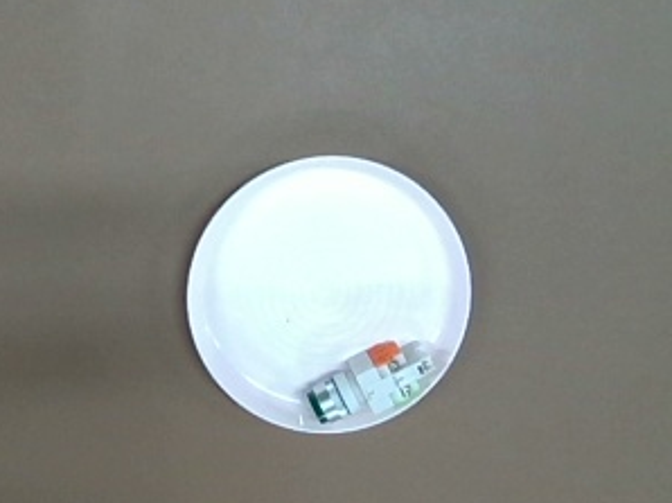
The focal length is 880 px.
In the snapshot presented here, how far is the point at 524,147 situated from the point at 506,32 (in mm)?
74

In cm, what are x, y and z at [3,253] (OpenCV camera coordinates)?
(-22.0, 0.1, 55.5)

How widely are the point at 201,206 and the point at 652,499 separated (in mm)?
376

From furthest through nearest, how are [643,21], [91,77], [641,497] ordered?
[641,497] → [643,21] → [91,77]

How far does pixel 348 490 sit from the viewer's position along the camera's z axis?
613mm

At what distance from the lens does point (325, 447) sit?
60.6 cm

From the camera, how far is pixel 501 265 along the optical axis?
0.600 m

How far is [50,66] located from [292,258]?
0.199 meters

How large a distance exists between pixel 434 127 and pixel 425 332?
0.136m

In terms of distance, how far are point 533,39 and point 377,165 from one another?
12.7cm

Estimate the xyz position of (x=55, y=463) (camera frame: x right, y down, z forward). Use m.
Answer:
(-0.194, 0.147, 0.582)

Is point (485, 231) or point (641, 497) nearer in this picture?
point (485, 231)

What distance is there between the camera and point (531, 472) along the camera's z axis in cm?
62.7

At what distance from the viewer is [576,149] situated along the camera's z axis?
59.4 centimetres

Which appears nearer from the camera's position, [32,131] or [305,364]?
[32,131]

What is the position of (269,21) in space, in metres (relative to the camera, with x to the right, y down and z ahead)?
(-0.043, -0.145, 0.554)

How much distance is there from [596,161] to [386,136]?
13.8cm

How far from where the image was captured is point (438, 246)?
0.587m

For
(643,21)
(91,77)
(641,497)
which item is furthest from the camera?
(641,497)

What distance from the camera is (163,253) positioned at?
57.0 cm

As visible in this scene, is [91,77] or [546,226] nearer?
[91,77]

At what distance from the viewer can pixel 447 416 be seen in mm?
613

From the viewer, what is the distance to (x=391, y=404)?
569 millimetres
